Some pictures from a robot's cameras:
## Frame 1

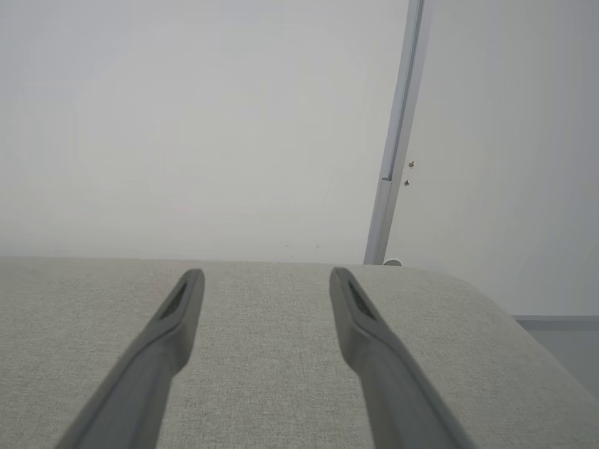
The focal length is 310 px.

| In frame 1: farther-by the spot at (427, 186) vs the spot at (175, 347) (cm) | 59.3 |
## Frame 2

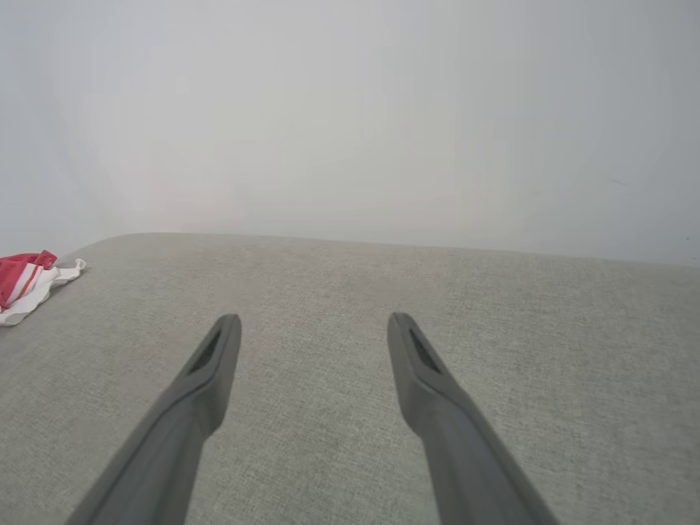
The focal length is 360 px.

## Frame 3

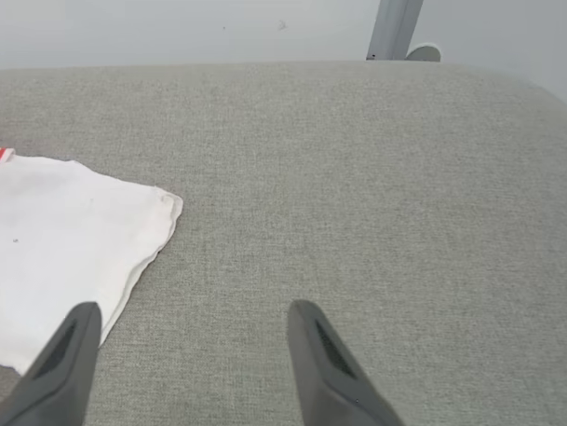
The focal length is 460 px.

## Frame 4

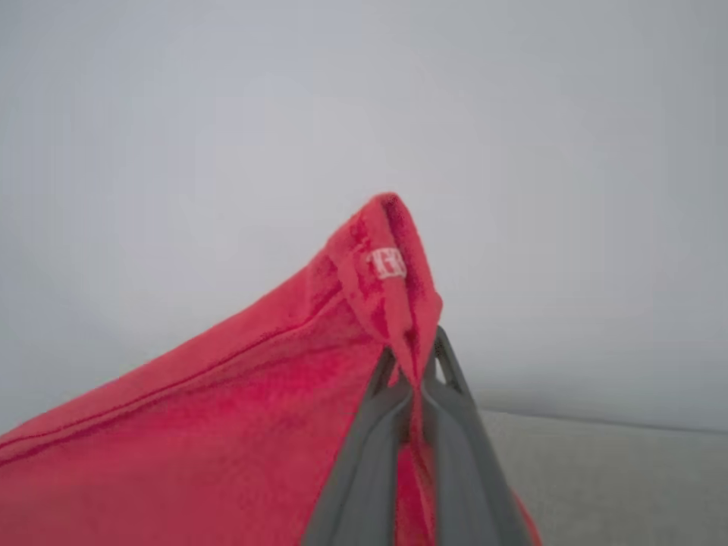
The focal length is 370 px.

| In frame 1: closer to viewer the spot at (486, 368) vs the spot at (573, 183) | spot at (486, 368) |
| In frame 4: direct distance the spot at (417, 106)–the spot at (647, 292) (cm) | 28.7 |
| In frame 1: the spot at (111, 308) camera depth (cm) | 32.9 |
